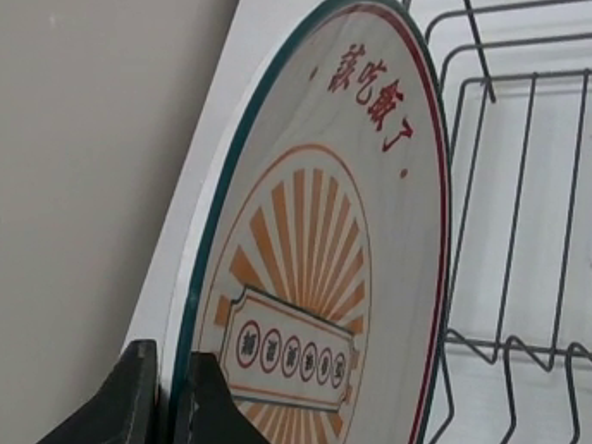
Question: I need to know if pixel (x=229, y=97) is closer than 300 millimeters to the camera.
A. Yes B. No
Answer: B. No

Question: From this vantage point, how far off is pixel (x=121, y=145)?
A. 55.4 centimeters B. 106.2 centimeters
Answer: A. 55.4 centimeters

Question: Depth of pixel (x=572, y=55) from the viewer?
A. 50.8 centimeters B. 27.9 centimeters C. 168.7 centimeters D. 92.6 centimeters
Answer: A. 50.8 centimeters

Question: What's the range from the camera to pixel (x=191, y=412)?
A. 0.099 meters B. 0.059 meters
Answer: A. 0.099 meters

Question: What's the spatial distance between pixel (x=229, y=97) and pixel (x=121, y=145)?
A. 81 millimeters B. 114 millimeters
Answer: B. 114 millimeters

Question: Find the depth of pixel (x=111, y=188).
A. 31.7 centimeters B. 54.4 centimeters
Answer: B. 54.4 centimeters

